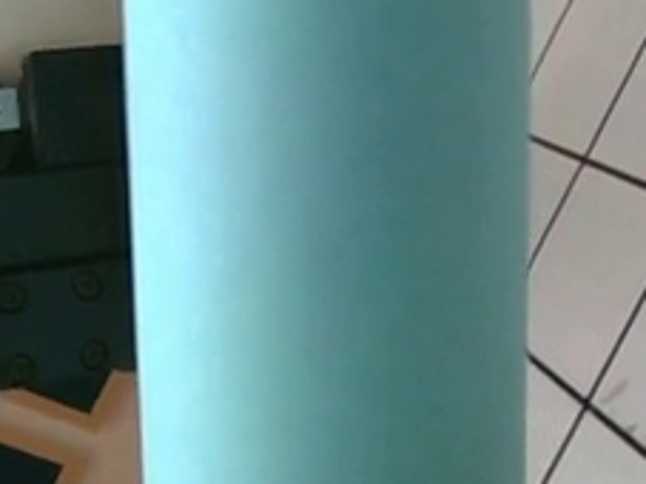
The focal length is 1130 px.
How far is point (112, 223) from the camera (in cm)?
23.4
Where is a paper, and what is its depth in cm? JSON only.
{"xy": [317, 35], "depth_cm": 4.8}
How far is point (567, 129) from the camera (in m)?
0.620
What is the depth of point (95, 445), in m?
0.825
